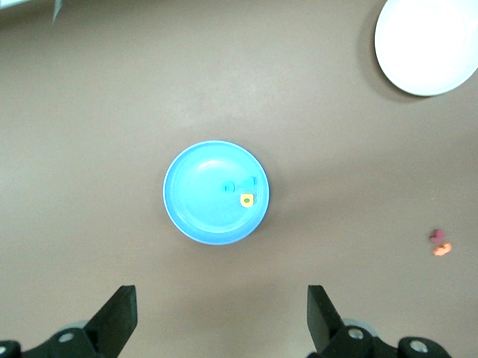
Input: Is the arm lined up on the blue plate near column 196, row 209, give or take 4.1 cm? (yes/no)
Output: No.
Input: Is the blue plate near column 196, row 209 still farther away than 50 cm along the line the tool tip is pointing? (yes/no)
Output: No.
